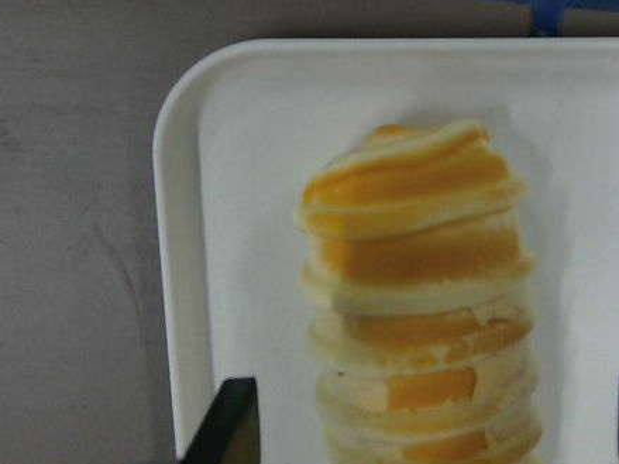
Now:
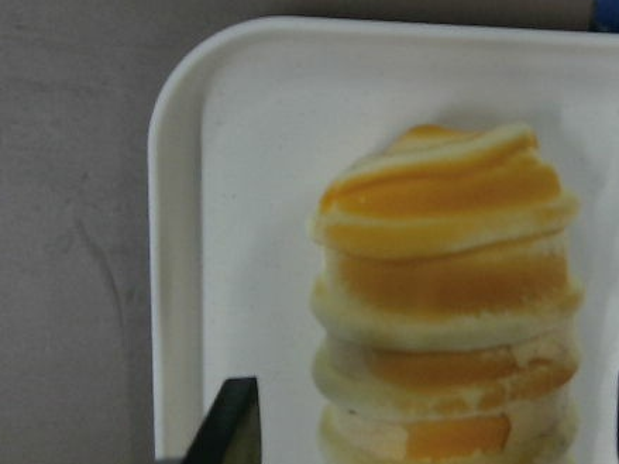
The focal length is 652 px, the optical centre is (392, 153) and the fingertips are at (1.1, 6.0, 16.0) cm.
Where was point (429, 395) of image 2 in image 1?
[403, 352]
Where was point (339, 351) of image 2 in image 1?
[326, 322]
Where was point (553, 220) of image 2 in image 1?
[502, 199]
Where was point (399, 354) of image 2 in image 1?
[376, 319]
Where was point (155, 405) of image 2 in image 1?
[172, 383]
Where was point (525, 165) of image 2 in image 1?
[475, 154]
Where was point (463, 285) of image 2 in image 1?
[427, 258]
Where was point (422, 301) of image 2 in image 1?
[393, 273]
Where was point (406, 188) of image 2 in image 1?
[374, 178]
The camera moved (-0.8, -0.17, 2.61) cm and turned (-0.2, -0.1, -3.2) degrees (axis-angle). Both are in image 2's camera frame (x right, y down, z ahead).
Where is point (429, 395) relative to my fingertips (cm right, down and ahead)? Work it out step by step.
Same point in image 1: (403, 352)
Lens distortion: small
Corrected for the turn = (403, 352) rotated by (0.2, 0.1, 3.2) degrees = (393, 350)
Disparity in y = 350 - 395 = -45 px
Pixels from centre = 350 - 153 = 197 px
Depth = (focal length × move down - pixels from centre × move ahead) / disparity = (652 × (-0.17) - 197 × 2.61) / (-45) = (-110.84 - 514.17) / (-45) = -625.01 / (-45) = 13.9 cm
Right of the camera = (x - centre x) × depth / focal length = (429 - 392) × 13.9 / 652 = 0.8 cm
Down from the camera = (y - centre y) × depth / focal length = (395 - 153) × 13.9 / 652 = 5.2 cm
Offset = (right, down, depth) - fingertips = (0.8, 5.2, 13.9) - (1.1, 6.0, 16.0) = (-0.3, -0.8, -2.1) cm
Would the fingertips close on that exact spot? maybe
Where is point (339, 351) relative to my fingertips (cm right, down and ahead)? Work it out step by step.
Same point in image 1: (326, 322)
Lens distortion: small
Corrected for the turn = (326, 322) rotated by (0.2, 0.1, 3.2) degrees = (318, 316)
Disparity in y = 316 - 351 = -35 px
Pixels from centre = 316 - 153 = 163 px
Depth = (focal length × move down - pixels from centre × move ahead) / disparity = (652 × (-0.17) - 163 × 2.61) / (-35) = (-110.84 - 425.43) / (-35) = -536.27 / (-35) = 15.3 cm
Right of the camera = (x - centre x) × depth / focal length = (339 - 392) × 15.3 / 652 = -1.2 cm
Down from the camera = (y - centre y) × depth / focal length = (351 - 153) × 15.3 / 652 = 4.6 cm
Offset = (right, down, depth) - fingertips = (-1.2, 4.6, 15.3) - (1.1, 6.0, 16.0) = (-2.3, -1.4, -0.7) cm
Would the fingertips close on that exact spot? maybe
